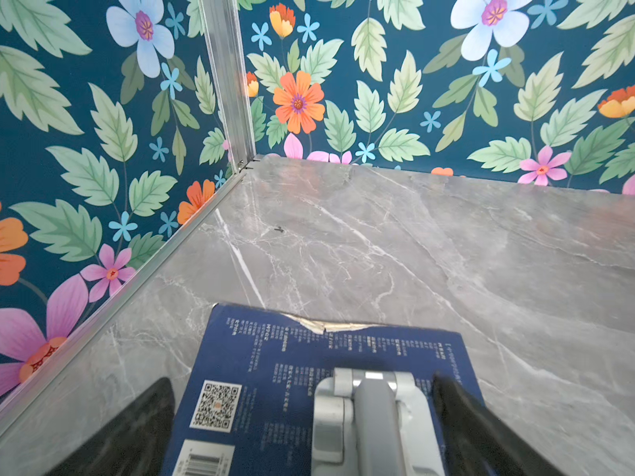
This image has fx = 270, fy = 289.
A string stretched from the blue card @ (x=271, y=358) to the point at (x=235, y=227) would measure 17.1 centimetres.
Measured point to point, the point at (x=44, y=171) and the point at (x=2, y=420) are 18.1 centimetres apart.
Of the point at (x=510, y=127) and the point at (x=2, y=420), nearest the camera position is the point at (x=2, y=420).
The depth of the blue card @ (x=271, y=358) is 17.8 centimetres.
